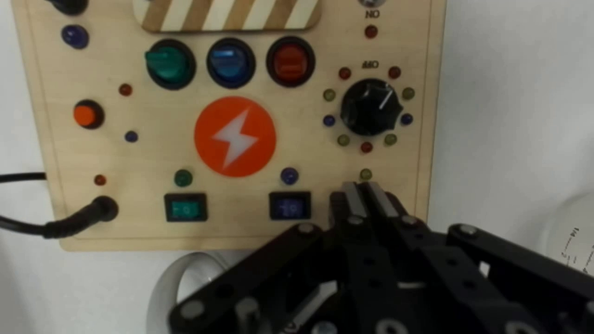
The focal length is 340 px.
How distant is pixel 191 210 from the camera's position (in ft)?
0.580

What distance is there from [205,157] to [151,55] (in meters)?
0.052

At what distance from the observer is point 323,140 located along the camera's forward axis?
16.6cm

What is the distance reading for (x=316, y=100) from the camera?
0.531ft

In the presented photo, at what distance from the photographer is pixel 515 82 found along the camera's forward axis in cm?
18.3

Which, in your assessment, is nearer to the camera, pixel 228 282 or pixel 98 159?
pixel 228 282

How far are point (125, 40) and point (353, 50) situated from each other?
4.20 inches

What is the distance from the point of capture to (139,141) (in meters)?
0.171

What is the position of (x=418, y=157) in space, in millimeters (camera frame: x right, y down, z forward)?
(59, -5, 166)

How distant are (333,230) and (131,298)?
0.163 metres

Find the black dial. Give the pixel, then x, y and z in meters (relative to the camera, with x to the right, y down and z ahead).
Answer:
[369, 111], at (0.031, -0.024, 0.148)

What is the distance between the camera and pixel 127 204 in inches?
7.08

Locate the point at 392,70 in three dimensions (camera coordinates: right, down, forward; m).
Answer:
(0.044, -0.045, 0.157)

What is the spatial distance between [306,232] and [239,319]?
0.131 feet

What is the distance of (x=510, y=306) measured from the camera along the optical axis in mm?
78

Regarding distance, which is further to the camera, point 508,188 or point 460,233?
point 508,188

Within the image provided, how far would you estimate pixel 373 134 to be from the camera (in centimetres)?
15.7
